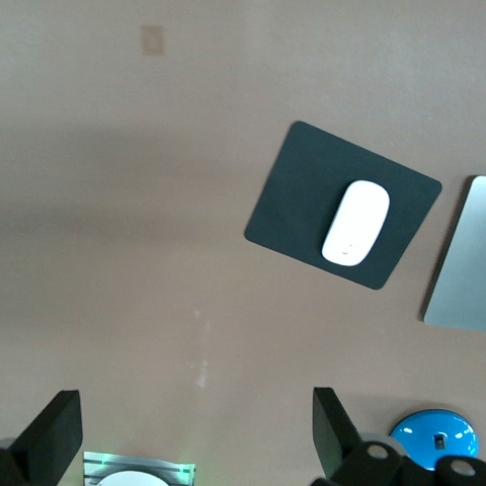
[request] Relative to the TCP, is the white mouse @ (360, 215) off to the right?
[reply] yes
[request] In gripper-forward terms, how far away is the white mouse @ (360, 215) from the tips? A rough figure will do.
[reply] Estimated 32 cm.
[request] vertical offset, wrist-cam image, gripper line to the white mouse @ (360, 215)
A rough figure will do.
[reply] Offset is 7 cm up.
